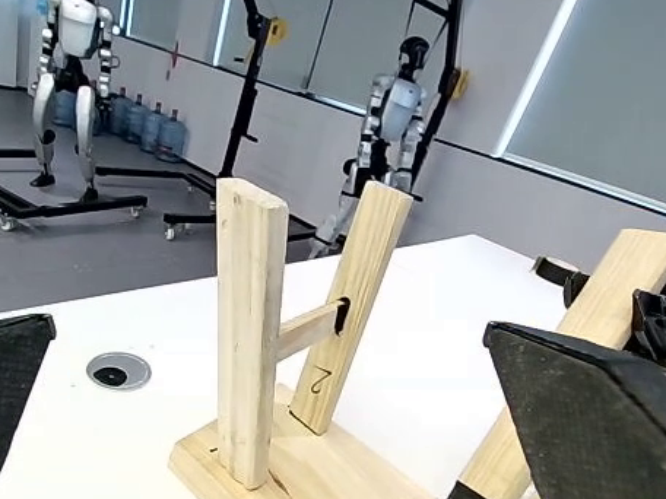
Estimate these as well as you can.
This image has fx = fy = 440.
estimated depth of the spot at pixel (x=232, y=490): 29 centimeters
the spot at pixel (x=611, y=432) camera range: 6 centimeters
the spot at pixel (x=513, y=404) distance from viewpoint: 9 centimeters
